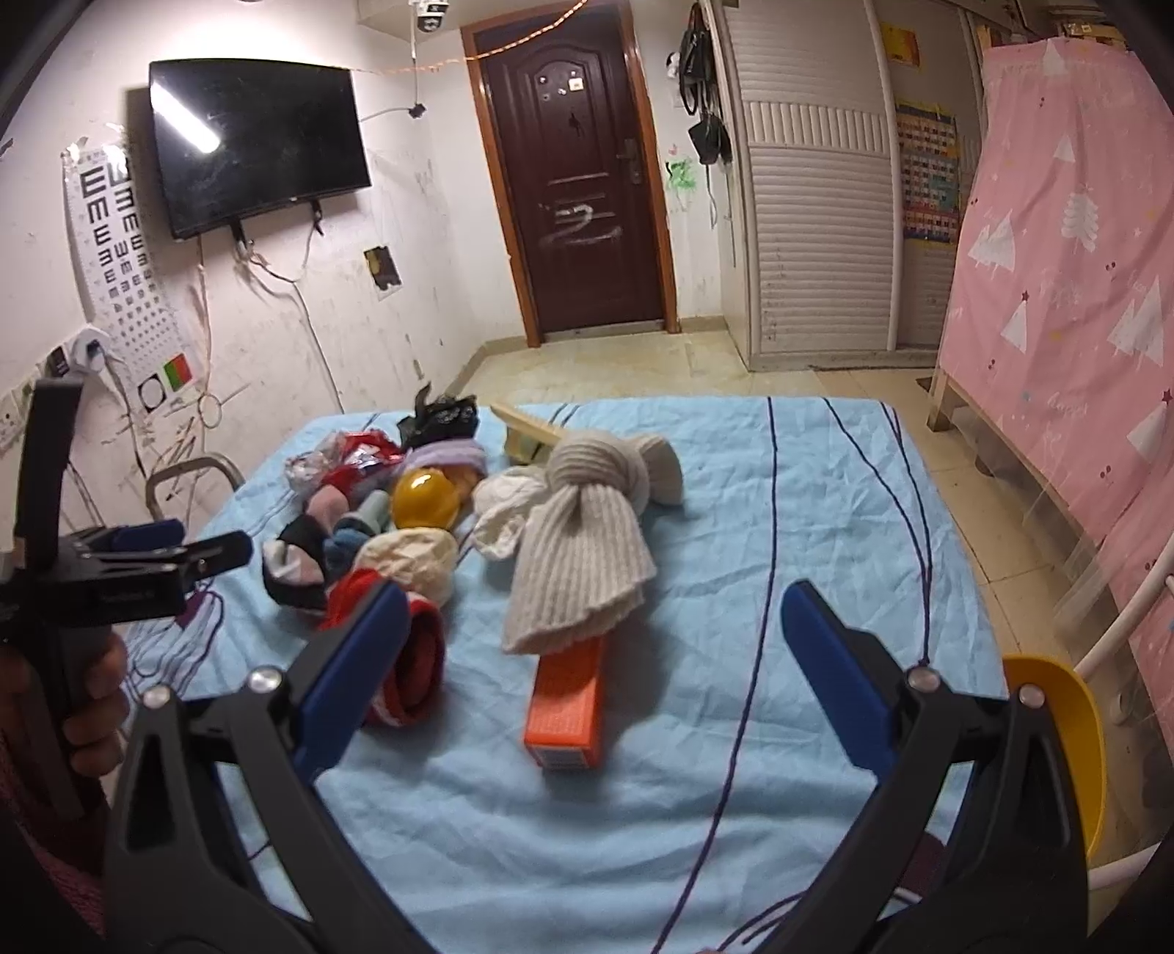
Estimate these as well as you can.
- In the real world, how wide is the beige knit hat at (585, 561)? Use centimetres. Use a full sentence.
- The real-world width of the beige knit hat at (585, 561) is close to 5.8 centimetres.
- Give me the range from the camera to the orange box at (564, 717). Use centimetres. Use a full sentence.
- In this image, the depth of the orange box at (564, 717) is roughly 13.8 centimetres.
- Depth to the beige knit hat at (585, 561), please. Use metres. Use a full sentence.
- From where the picture was taken, the beige knit hat at (585, 561) is about 0.180 metres away.
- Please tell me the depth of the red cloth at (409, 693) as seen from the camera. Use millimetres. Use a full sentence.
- Relative to the camera, the red cloth at (409, 693) sits at a depth of 155 millimetres.
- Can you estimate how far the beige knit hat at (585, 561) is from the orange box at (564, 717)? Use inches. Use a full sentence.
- The real-world distance between the orange box at (564, 717) and the beige knit hat at (585, 561) is approximately 2.5 inches.
